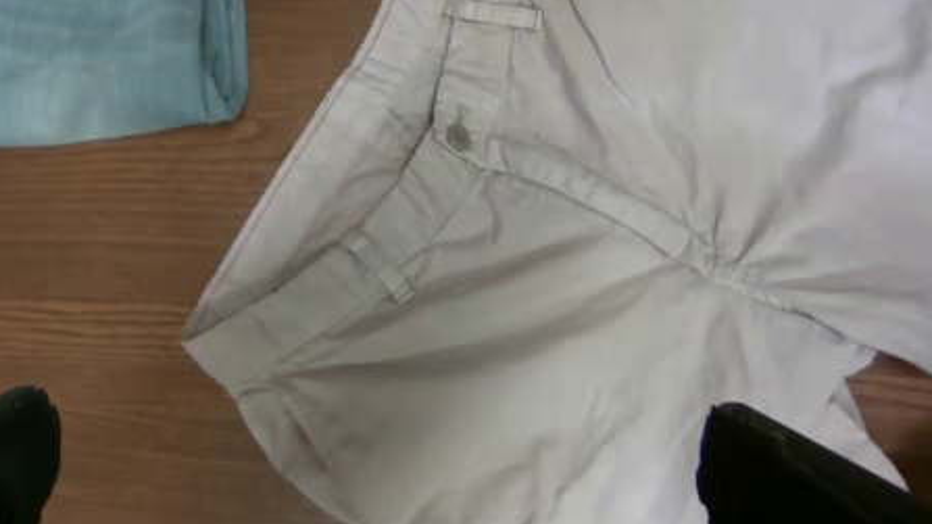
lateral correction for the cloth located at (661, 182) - right
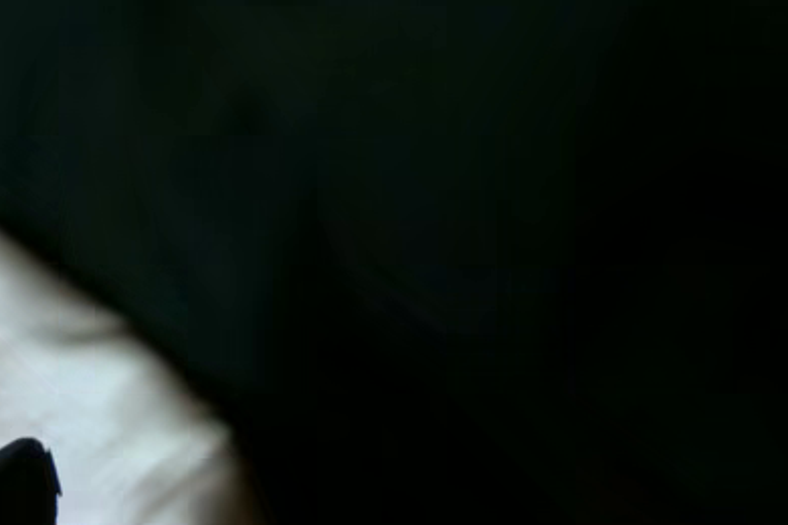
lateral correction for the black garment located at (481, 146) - right
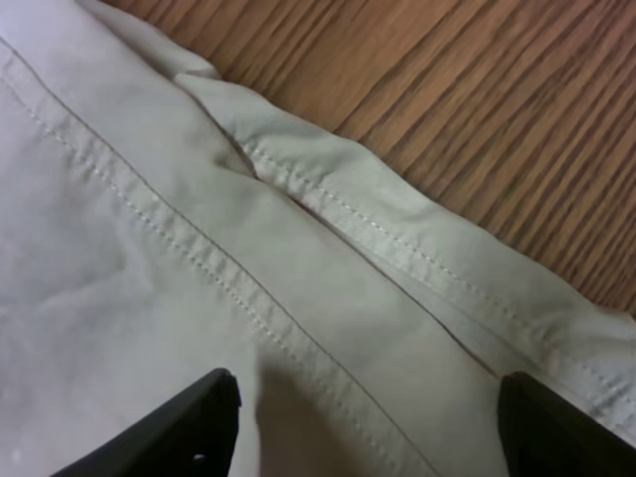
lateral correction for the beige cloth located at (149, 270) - left
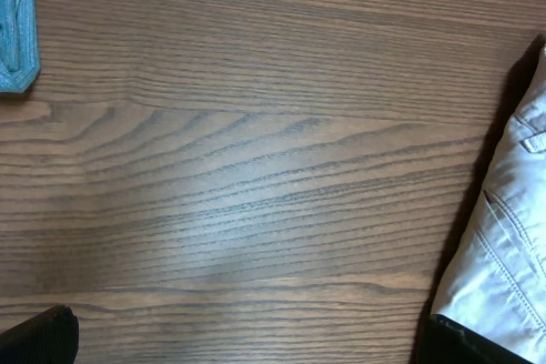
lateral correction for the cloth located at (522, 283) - right
